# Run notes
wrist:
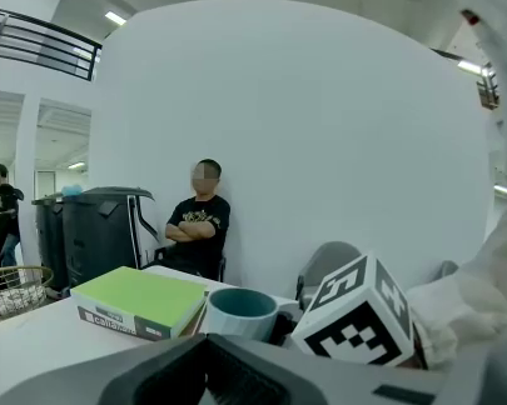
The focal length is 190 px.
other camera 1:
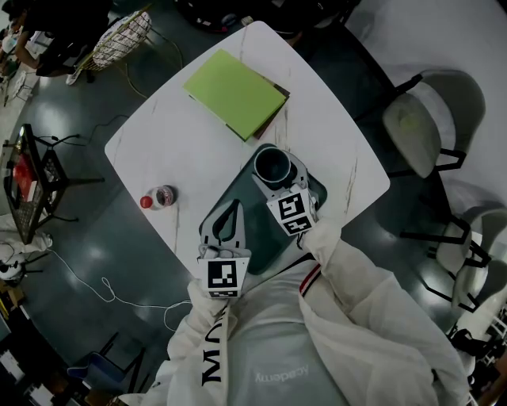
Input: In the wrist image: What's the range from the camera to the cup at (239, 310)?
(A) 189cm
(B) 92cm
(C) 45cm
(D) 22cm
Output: (D) 22cm
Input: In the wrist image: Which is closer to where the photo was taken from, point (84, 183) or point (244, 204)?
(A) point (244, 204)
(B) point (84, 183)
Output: (A) point (244, 204)
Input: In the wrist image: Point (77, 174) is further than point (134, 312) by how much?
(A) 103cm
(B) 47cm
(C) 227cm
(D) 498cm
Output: (D) 498cm
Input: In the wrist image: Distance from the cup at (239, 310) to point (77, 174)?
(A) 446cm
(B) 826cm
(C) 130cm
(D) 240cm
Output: (B) 826cm
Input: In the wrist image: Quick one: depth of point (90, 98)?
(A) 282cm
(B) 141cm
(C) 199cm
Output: (C) 199cm
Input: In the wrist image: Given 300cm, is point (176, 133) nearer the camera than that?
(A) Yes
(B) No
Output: (A) Yes
